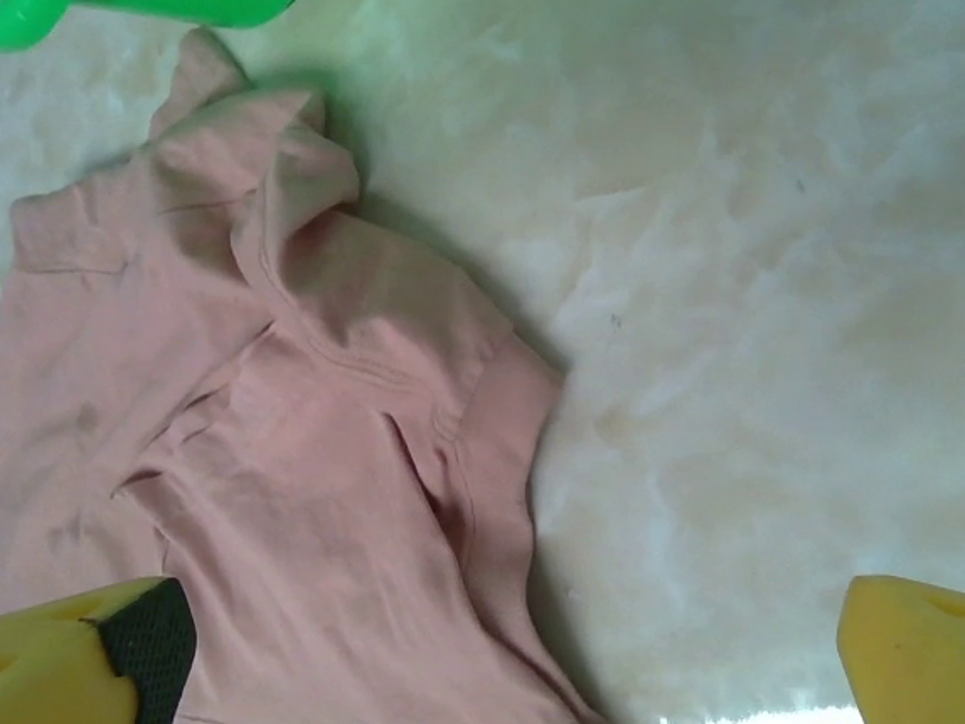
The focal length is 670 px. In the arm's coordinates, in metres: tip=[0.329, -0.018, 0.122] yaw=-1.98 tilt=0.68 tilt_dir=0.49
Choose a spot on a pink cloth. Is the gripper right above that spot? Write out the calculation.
Pink cloth: pixel (245, 394)
Going straight down, the gripper lands at: (719, 470)
Offset right in the picture ~ -0.189 m
Offset up in the picture ~ 0.014 m
Picture right, in the arm's axes = (cos(yaw), sin(yaw)) = (cos(-1.98), sin(-1.98)) = (-0.398, -0.917)
Picture up, in the arm's axes = (-sin(yaw), cos(yaw)) = (0.917, -0.398)
Move = offset right * picture right + offset up * picture up = -0.189 * (-0.398, -0.917) + 0.014 * (0.917, -0.398) = (0.088, 0.168) m
Target = tip + move = (0.329, -0.018) + (0.088, 0.168) = (0.417, 0.150) m
Distance to move = sqrt(0.088**2 + 0.168**2) = 0.190 m
Lined up (within 0.02 m)? 0.190 >= 0.02, so no
